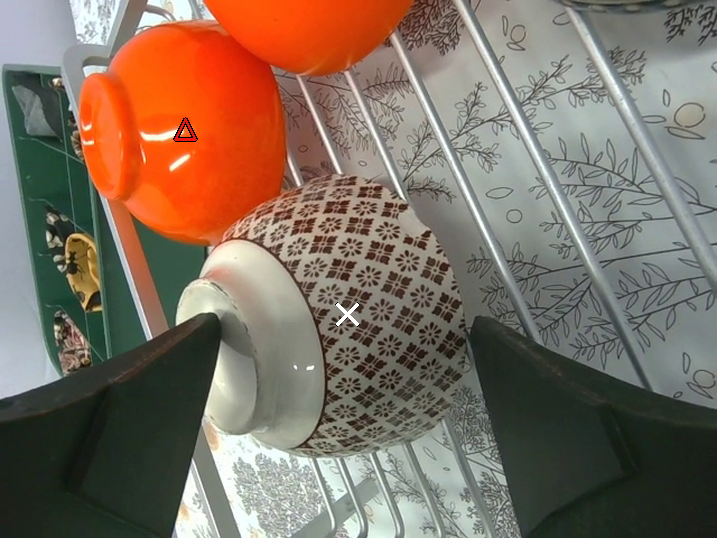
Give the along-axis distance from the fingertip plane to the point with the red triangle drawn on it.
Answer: Something like 7.3 centimetres.
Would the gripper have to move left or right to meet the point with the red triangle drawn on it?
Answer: That's left.
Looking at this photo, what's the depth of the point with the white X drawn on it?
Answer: The point with the white X drawn on it sits about 12.6 centimetres away.
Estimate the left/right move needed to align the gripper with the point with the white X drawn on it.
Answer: For the point with the white X drawn on it: 0.1 centimetres right.
